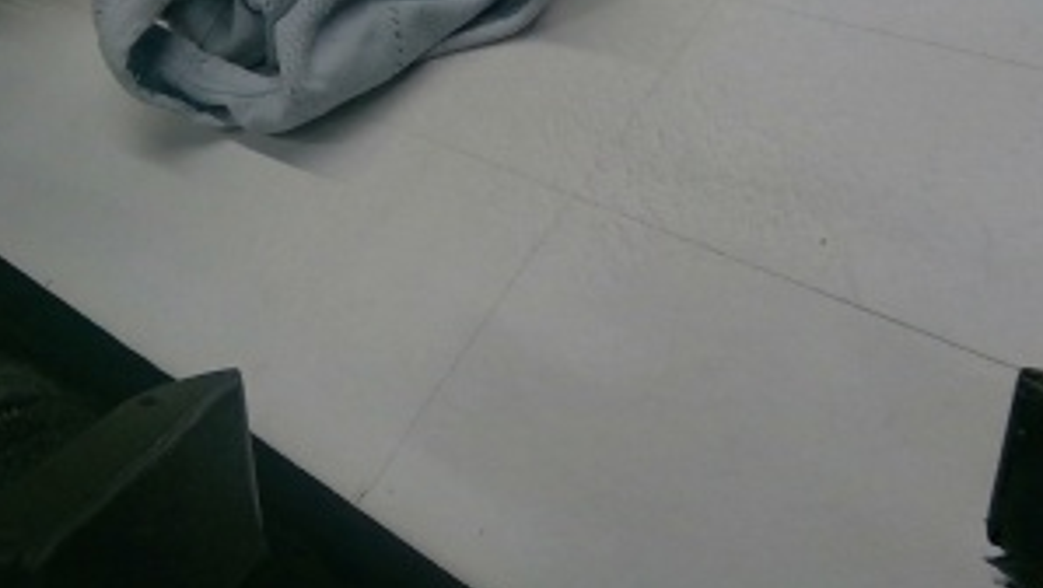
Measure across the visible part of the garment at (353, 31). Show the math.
True size ≈ 13.8 cm
Endpoints: (99, 31), (519, 31)
Apparent size = 519 - 99 = 420 px
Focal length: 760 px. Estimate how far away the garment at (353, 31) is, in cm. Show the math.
Depth = focal length * true size / apparent size = 760 * 13.8 / 420 = 25.0 cm
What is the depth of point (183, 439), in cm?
7.7
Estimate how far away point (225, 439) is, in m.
0.086
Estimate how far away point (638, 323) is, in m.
0.206
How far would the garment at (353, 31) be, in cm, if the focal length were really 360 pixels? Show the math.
Depth = focal length * true size / apparent size = 360 * 13.8 / 420 = 11.8 cm
